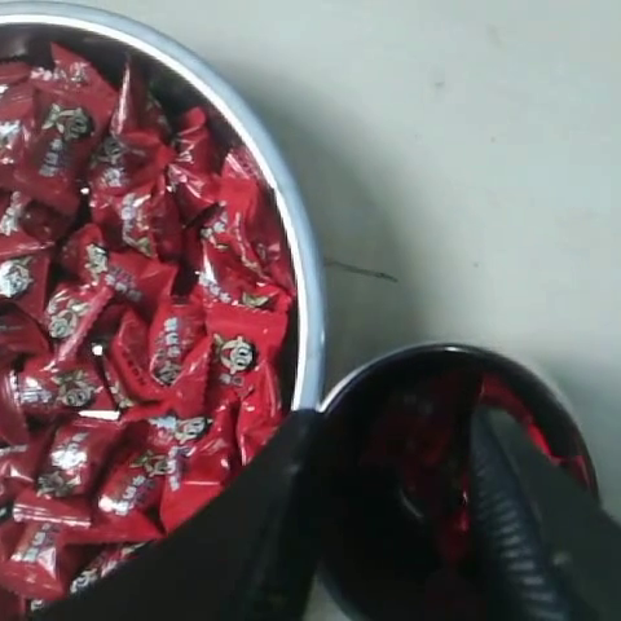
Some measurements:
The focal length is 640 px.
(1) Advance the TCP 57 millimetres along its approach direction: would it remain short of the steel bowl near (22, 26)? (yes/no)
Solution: yes
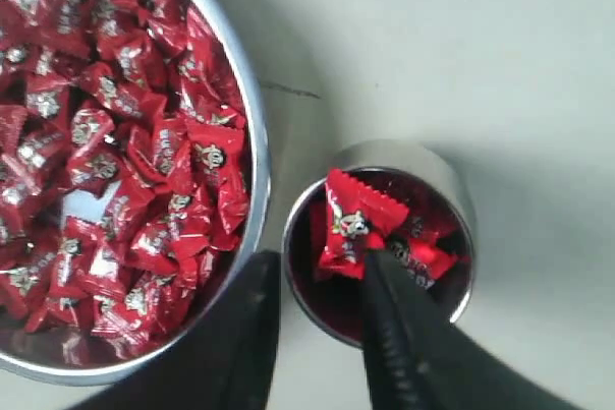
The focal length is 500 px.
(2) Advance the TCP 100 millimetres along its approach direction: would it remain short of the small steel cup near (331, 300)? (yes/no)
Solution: no
